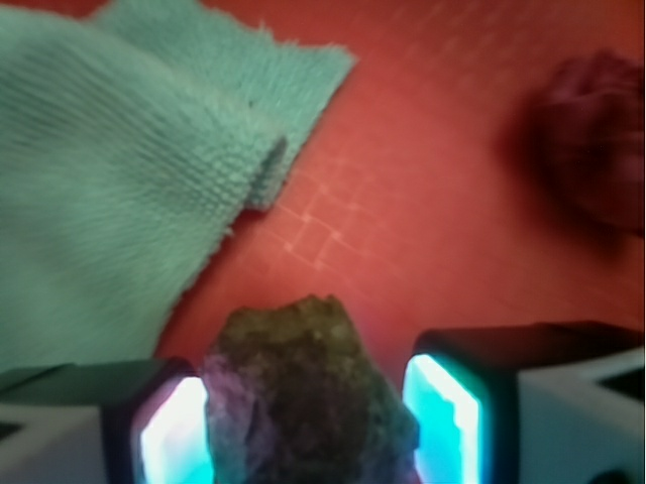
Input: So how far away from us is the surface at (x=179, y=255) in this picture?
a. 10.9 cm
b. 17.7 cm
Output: a
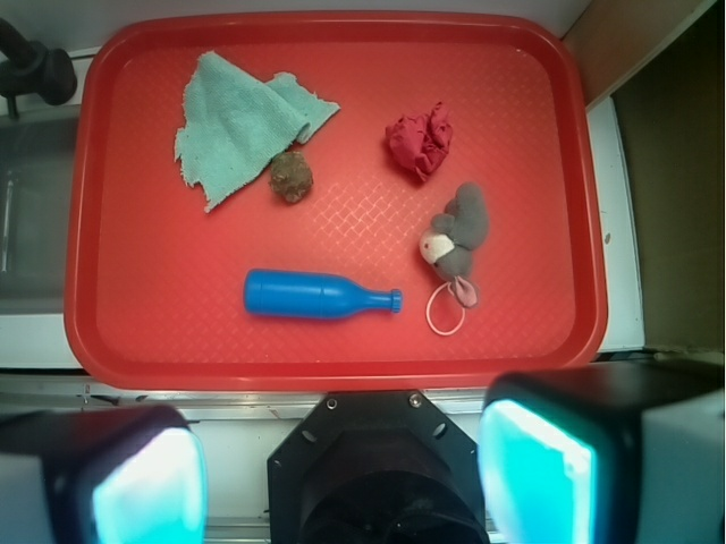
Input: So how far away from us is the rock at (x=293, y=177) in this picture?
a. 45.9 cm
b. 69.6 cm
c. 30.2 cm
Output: c
